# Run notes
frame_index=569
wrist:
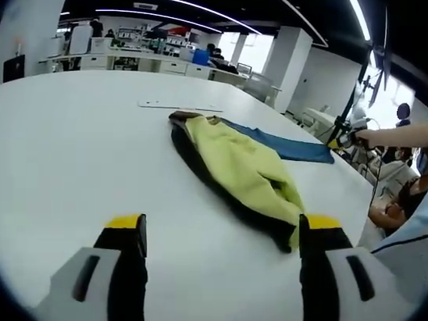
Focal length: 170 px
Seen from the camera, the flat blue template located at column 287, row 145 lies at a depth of 47 centimeters.
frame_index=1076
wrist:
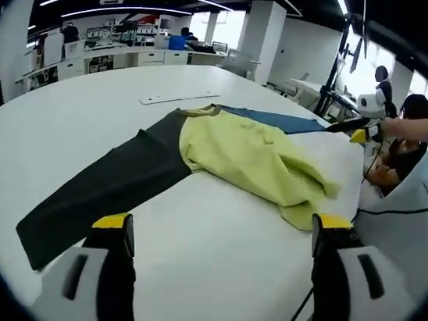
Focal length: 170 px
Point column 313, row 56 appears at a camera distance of 332 centimeters.
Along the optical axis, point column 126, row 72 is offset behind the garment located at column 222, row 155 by 42 centimeters.
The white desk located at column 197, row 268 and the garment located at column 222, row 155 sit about 19 centimeters from each other.
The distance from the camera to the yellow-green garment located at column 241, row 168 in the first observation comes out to 25 centimeters.
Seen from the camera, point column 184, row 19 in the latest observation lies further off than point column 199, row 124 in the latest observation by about 463 centimeters.
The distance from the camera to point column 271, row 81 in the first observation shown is 261 centimeters.
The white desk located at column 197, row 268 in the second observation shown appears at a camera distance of 15 centimeters.
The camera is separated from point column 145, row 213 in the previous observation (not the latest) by 18 centimeters.
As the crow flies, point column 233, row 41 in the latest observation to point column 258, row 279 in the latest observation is 599 centimeters.
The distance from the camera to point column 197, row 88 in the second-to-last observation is 76 centimeters.
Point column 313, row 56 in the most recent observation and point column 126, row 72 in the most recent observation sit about 484 centimeters from each other.
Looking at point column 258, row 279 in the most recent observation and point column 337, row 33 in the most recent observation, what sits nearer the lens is point column 258, row 279 in the most recent observation.
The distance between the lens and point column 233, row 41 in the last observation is 447 centimeters.
